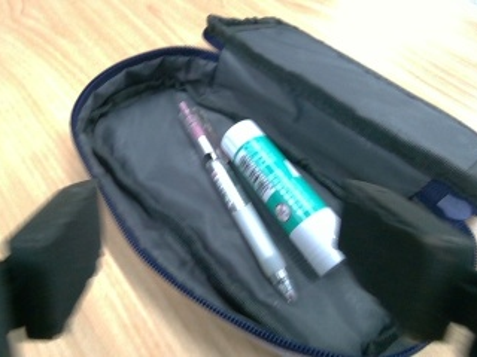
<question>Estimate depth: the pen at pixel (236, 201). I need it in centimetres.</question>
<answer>18 centimetres.</answer>
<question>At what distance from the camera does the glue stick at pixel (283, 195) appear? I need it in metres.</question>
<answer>0.17 metres.</answer>
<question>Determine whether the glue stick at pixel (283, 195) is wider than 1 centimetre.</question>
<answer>Yes.</answer>
